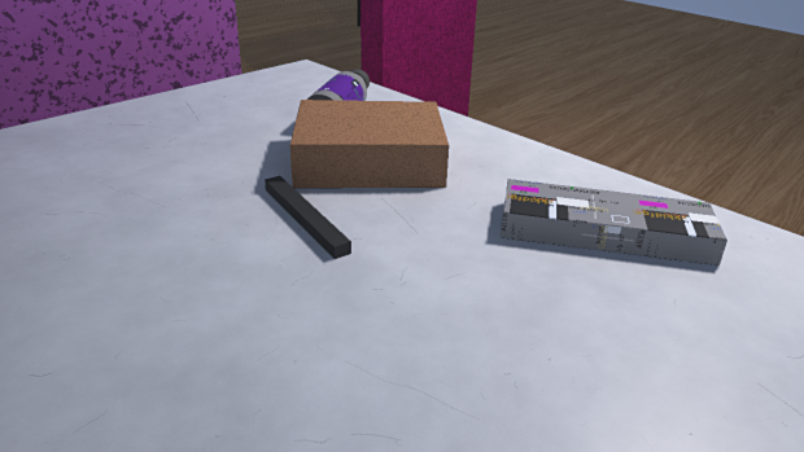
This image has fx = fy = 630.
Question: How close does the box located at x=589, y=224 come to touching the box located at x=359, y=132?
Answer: 59mm

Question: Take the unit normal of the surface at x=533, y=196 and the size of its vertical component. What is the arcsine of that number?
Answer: 90 degrees

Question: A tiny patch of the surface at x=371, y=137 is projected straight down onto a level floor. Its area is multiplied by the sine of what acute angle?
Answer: 89 degrees

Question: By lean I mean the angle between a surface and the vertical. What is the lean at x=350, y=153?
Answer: 0 degrees

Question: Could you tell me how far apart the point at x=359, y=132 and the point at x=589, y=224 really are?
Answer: 229mm

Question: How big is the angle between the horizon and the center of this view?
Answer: 32 degrees

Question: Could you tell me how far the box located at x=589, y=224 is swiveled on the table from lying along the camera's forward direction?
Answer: 79 degrees

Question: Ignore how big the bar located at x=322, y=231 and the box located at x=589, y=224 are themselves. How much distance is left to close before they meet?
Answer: 124mm

